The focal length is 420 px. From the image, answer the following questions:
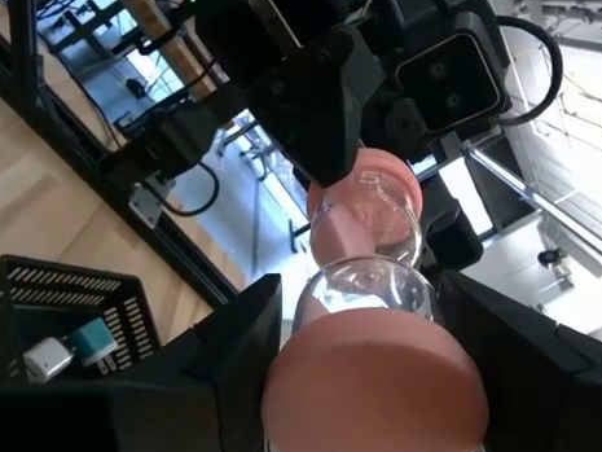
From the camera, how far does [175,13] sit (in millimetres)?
1442

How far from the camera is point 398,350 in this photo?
2.94 inches

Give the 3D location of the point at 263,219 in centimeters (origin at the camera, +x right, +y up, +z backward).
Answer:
(-35.4, 6.4, -411.7)

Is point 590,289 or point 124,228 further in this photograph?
point 590,289

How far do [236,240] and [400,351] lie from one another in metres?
3.193

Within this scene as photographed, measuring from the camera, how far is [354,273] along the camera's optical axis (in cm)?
10.3

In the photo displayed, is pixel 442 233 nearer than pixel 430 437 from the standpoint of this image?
No

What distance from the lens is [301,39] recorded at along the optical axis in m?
0.186

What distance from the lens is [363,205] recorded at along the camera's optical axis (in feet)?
0.421

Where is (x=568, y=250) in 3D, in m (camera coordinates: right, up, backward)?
(2.837, -0.260, -4.262)

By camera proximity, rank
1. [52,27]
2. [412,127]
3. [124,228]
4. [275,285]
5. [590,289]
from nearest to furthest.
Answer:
[275,285] → [412,127] → [124,228] → [52,27] → [590,289]

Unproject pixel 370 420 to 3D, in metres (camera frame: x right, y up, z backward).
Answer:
(0.013, -0.037, -0.079)

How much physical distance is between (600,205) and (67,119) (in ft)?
14.201

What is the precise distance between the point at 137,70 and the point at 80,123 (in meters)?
2.561

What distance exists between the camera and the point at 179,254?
0.665m

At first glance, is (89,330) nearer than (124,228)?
Yes

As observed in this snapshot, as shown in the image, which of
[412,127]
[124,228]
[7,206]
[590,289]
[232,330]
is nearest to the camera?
[232,330]

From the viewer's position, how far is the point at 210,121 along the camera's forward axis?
1.843 feet

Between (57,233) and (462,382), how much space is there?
0.506m

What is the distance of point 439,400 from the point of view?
0.251ft

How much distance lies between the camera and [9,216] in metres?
0.438

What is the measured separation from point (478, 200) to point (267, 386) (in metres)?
5.137

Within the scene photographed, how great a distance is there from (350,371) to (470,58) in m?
0.175
